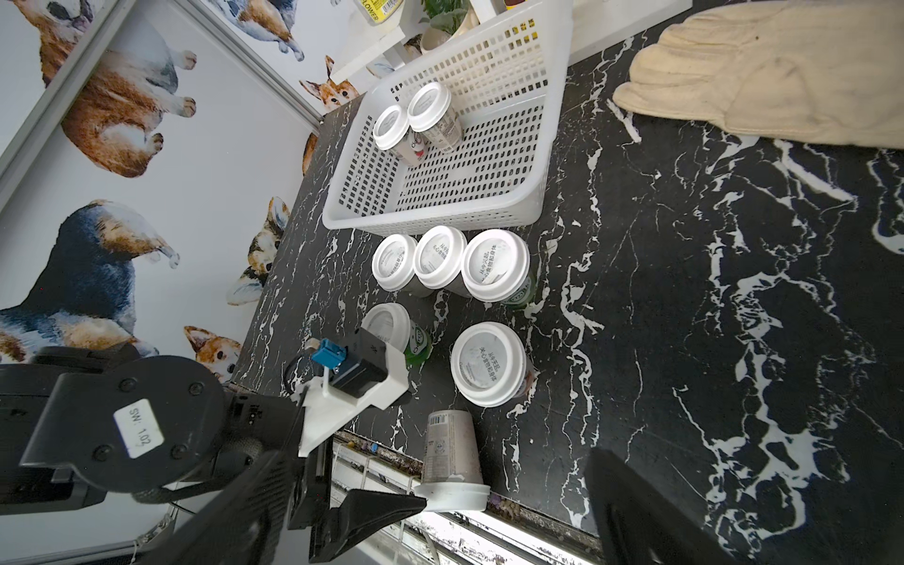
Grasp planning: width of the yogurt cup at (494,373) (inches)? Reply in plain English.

To grasp the yogurt cup at (494,373), the gripper must open about 2.7in.

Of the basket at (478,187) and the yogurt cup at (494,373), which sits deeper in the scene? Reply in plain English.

Measured from the camera, the farther of the basket at (478,187) and the yogurt cup at (494,373) is the basket.

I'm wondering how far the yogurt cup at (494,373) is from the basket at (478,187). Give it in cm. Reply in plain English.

The basket at (478,187) and the yogurt cup at (494,373) are 27.3cm apart.

